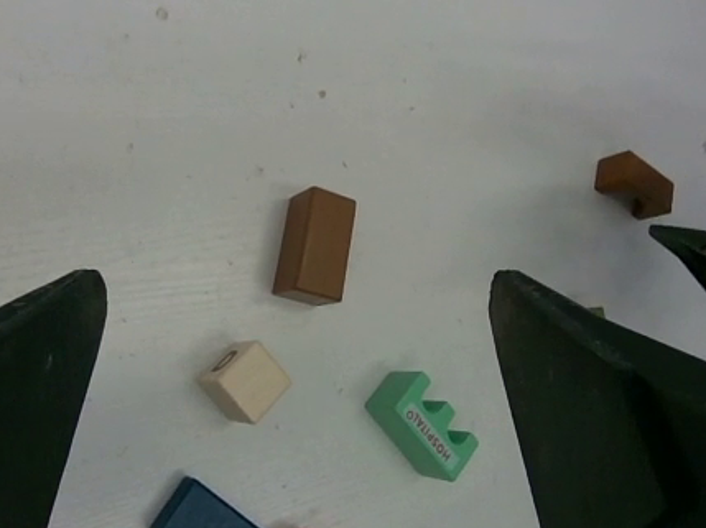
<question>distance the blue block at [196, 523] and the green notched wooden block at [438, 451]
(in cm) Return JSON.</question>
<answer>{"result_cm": 13.9}</answer>
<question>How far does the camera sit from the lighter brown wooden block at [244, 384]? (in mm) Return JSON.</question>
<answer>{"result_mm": 319}</answer>
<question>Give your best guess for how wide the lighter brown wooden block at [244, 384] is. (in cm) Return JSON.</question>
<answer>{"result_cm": 3.6}</answer>
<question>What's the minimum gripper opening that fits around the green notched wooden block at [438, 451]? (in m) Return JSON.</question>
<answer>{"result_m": 0.039}</answer>
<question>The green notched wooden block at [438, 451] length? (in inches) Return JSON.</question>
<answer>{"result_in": 2.6}</answer>
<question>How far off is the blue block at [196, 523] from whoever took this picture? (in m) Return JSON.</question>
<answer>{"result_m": 0.307}</answer>
